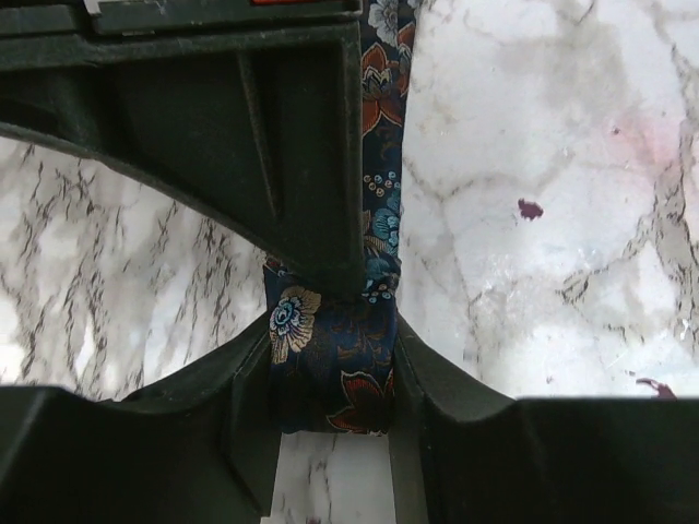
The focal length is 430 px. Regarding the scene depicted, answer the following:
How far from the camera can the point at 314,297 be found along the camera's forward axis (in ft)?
0.394

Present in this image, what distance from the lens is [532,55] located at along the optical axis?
17.8 cm

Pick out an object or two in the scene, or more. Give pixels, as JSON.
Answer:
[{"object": "half-rolled tie", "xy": [328, 366]}]

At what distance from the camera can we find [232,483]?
0.259 ft

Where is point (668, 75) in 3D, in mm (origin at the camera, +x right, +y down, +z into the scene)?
(130, -78, 173)

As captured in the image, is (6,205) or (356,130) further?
(6,205)

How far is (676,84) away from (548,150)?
2.43 inches

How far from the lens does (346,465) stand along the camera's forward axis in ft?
0.470

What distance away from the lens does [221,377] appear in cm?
8.5

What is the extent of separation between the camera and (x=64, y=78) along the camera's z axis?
7.8 cm

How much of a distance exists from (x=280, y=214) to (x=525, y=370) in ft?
0.342

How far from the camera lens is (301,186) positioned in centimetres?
9.2

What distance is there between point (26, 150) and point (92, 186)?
0.035 meters

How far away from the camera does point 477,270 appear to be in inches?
6.19

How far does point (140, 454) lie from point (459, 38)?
0.191m

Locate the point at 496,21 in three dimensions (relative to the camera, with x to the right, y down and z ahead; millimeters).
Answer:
(62, -106, 182)

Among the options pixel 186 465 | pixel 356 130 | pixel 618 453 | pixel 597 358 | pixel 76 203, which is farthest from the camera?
pixel 76 203

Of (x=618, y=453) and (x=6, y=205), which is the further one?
(x=6, y=205)
